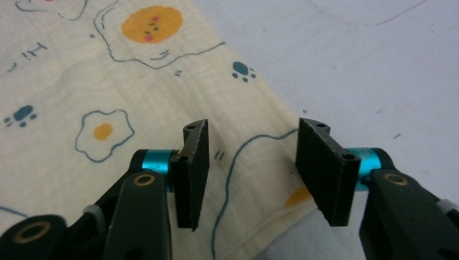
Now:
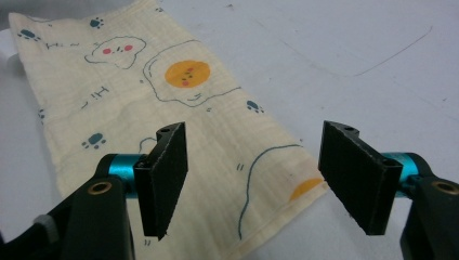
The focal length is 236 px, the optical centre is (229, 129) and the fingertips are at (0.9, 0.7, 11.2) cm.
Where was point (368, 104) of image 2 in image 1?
[396, 61]
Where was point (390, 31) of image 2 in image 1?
out of view
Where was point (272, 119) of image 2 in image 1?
[265, 88]
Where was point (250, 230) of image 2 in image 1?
[228, 244]
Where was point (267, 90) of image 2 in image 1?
[260, 45]
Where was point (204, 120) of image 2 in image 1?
[171, 88]
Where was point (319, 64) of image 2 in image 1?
[330, 10]
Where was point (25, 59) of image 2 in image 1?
out of view
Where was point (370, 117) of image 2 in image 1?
[400, 79]
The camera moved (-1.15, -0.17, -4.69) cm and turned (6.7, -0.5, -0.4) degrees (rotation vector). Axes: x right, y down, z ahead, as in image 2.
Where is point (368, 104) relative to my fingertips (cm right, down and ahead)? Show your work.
Same point in image 1: (396, 61)
Lens distortion: small
With the camera's turn undone = (396, 61) rotated by (-6.7, 0.5, 0.4) degrees = (395, 91)
Shift in x = 395 - 368 = 27 px
Pixels from centre = 395 - 229 = 166 px
Depth = (focal length × move right - pixels from centre × move ahead) / shift = (236 × (-1.15) - 166 × (-4.69)) / 27 = (-271.4 - (-778.54)) / 27 = 507.14 / 27 = 18.8 cm
Right of the camera = (x - centre x) × depth / focal length = (368 - 229) × 18.8 / 236 = 11.1 cm
Down from the camera = (y - centre y) × depth / focal length = (104 - 129) × 18.8 / 236 = -2.0 cm
From the fingertips = (right, down, depth) - fingertips = (11.1, -2.0, 18.8) - (0.9, 0.7, 11.2) = (10.2, -2.7, 7.6) cm
Would closing now pinch that exact spot? no
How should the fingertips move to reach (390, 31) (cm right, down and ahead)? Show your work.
Same point in image 1: out of view, so can't triangulate
Depth by eye ≈ 23.0 cm
Right of the camera ≈ 15.9 cm
Down from the camera ≈ -9.6 cm
From the fingertips = (right, down, depth) - fingertips = (15.9, -9.6, 23.0) - (0.9, 0.7, 11.2) = (15.0, -10.3, 11.8) cm
Would closing now pinch that exact spot? no
